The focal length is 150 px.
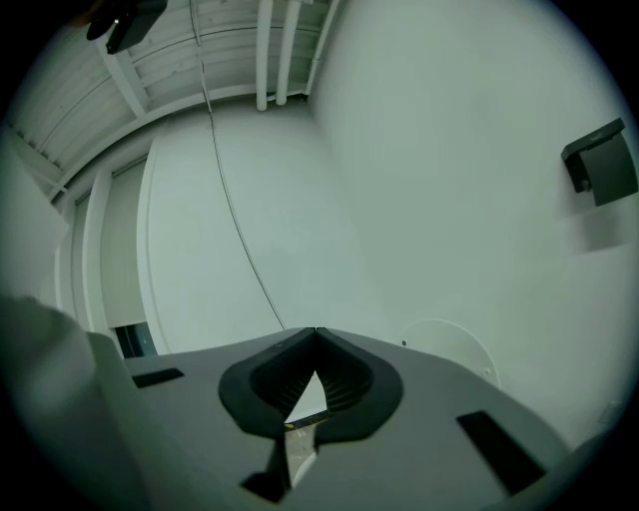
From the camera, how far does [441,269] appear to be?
54.8 centimetres

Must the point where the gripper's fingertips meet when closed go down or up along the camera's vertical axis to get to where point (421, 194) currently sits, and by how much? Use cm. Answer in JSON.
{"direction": "up", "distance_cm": 31.2}

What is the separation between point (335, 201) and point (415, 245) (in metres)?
0.667

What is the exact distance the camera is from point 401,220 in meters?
0.707

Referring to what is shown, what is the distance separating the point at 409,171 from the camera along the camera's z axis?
576 millimetres

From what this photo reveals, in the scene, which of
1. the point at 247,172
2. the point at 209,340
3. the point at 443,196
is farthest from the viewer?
the point at 247,172

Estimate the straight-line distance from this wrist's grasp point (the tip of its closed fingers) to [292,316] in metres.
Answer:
0.854

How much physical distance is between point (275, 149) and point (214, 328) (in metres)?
1.395

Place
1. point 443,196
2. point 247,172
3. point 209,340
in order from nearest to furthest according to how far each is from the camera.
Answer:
point 443,196, point 209,340, point 247,172

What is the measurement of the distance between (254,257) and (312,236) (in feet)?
1.316

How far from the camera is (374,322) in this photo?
0.989 meters

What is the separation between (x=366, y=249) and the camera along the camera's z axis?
106.3cm

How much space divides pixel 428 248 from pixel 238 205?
3.744ft

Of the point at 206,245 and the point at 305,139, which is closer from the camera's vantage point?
the point at 206,245

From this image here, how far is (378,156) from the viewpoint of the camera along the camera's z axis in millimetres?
720

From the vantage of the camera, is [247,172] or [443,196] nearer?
[443,196]

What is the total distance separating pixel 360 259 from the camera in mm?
1059

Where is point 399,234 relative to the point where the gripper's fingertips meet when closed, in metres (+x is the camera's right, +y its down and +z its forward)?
(0.439, -0.158, 0.637)

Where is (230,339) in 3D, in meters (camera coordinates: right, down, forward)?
(-0.533, 0.520, 0.761)

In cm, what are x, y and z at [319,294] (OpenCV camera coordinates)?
(0.2, 26.4, 94.2)

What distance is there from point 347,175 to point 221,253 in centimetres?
103.6

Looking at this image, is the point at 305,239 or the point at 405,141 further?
the point at 305,239

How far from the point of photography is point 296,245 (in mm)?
971

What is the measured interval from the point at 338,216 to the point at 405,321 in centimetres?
85.4

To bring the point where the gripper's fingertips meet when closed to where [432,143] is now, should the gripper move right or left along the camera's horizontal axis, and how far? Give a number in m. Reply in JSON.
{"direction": "right", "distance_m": 0.454}

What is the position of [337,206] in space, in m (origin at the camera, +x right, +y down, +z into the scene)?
(0.145, -0.359, 1.103)

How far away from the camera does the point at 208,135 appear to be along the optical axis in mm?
977
